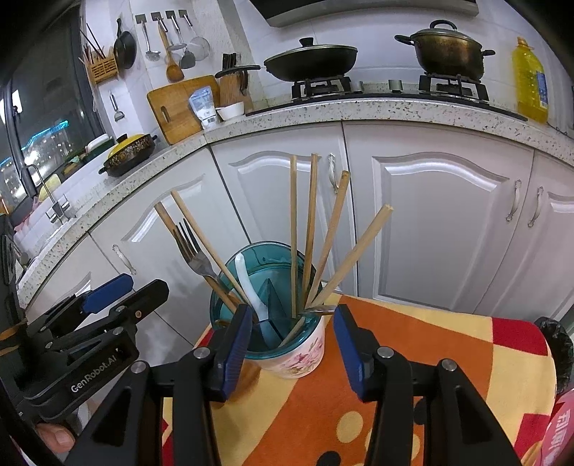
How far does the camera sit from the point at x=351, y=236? Approximately 627 millimetres.
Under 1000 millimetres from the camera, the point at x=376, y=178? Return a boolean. True
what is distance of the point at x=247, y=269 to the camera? Approximately 262 millimetres.
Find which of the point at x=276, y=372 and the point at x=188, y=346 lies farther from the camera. The point at x=188, y=346.
